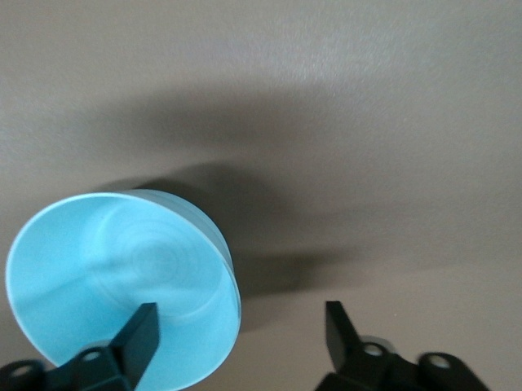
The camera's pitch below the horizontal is 73°.
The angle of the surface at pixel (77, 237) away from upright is 27°.
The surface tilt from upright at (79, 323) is 26°.
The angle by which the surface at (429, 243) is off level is 0°.
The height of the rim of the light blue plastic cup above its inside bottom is 1.6 inches.
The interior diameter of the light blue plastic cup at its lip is 4.6 inches.
